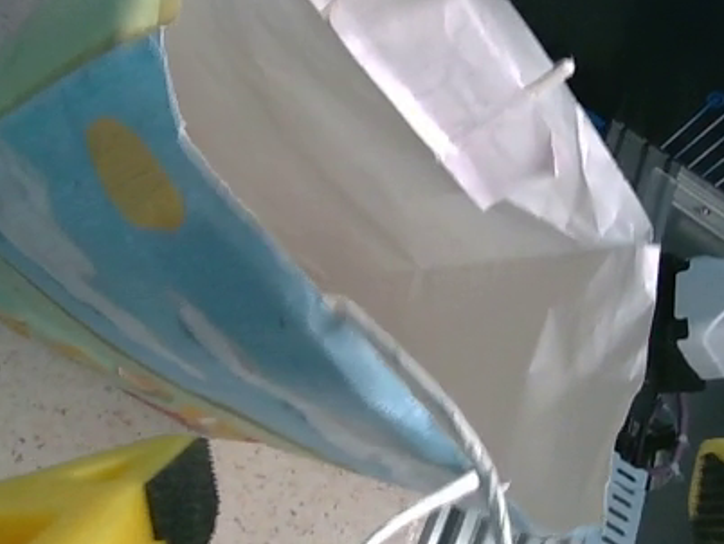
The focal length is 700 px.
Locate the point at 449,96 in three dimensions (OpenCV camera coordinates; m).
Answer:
(0.032, -0.064, 0.248)

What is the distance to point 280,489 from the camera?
1.480 feet

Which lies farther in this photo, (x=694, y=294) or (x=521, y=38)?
(x=694, y=294)

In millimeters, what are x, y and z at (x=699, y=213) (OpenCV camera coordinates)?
(349, -60, 689)

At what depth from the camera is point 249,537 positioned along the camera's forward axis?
17.09 inches

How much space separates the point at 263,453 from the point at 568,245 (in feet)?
0.855

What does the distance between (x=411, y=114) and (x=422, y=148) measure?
2.0 centimetres

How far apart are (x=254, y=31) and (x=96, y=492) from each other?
0.687 feet

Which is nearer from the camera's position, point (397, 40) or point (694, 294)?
point (397, 40)

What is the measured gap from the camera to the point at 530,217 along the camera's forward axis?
0.275m

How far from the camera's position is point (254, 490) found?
17.55 inches

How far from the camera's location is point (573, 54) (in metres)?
0.676

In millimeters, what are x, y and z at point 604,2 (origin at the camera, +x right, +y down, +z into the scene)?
(227, -253, 620)

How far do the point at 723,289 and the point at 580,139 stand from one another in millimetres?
210

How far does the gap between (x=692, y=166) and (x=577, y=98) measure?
144 mm

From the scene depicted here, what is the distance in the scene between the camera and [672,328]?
40.6 cm

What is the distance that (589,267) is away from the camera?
0.273m

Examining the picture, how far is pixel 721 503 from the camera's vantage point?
8.2 cm

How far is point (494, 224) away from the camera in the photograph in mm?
285

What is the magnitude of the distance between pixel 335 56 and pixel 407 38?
2.8 centimetres
